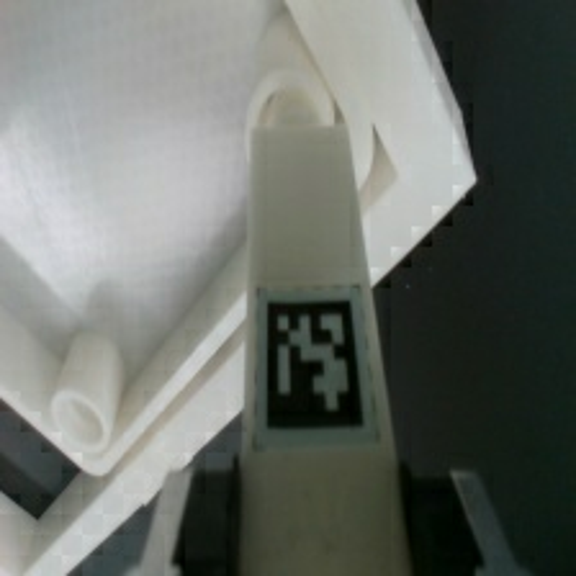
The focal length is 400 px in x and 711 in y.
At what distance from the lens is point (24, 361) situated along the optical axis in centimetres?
23.8

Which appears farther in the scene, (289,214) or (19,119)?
(19,119)

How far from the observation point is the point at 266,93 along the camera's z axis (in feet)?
0.395

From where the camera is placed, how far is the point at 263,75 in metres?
0.120

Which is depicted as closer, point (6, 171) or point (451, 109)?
point (451, 109)

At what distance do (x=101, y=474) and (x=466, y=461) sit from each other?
9.19 inches

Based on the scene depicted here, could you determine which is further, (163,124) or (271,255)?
(163,124)

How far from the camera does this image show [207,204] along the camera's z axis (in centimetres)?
19.5

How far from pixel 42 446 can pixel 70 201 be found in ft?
0.510

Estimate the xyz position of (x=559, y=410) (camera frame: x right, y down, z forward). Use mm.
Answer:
(156, 42, 238)

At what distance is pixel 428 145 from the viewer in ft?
0.474

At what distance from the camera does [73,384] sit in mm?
226

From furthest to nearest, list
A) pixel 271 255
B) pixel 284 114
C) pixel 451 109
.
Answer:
1. pixel 451 109
2. pixel 284 114
3. pixel 271 255

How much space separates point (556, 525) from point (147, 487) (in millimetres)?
279

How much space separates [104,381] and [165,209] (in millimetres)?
77

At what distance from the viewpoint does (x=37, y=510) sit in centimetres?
34.4

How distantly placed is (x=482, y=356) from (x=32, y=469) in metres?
0.328

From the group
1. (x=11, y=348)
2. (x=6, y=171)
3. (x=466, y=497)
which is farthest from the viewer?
(x=11, y=348)

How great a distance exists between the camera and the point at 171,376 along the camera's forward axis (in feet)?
0.704

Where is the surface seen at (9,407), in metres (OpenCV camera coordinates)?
(-0.201, 0.050, 0.289)

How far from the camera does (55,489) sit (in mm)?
328

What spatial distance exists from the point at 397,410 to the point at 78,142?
193 millimetres

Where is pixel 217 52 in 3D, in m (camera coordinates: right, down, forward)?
(-0.030, -0.053, 0.164)
